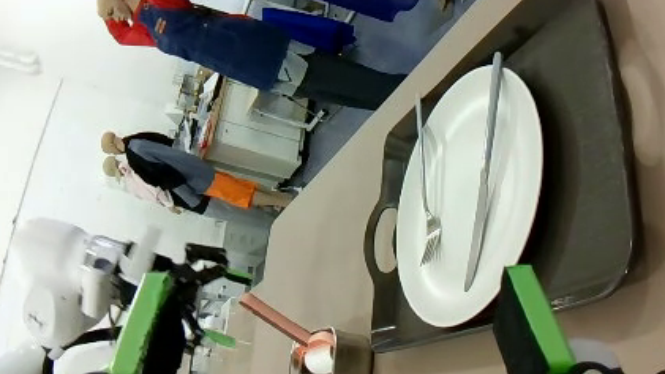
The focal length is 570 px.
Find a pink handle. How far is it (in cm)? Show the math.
Location: (280, 322)
Edge pixels: (242, 297), (306, 340)
Size in pixels = sqrt((306 - 242)^2 + (340 - 297)^2) = 77 px
Actual size ≈ 10.3 cm
Depth = focal length * actual size / size in pixels = 570 * 10.3 / 77 = 76.2 cm
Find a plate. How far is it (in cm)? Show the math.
Location: (438, 299)
Edge pixels: (443, 325), (487, 104)
Size in pixels = sqrt((487 - 443)^2 + (325 - 104)^2) = 225 px
Actual size ≈ 21.8 cm
Depth = focal length * actual size / size in pixels = 570 * 21.8 / 225 = 55.2 cm
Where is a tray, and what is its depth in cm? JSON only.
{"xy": [555, 41], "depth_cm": 49.7}
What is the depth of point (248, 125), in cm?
472.6
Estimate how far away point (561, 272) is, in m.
0.412
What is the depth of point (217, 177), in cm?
456.7
